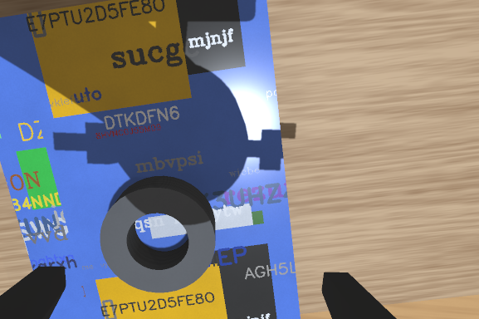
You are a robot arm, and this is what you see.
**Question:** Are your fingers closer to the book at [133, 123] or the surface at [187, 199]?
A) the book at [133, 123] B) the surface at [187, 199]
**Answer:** B

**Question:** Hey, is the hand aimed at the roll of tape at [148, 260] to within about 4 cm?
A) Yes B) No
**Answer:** B

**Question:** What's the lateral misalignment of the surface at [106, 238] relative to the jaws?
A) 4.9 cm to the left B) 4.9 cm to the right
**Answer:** A

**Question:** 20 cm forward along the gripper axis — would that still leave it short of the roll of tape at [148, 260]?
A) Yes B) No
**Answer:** B

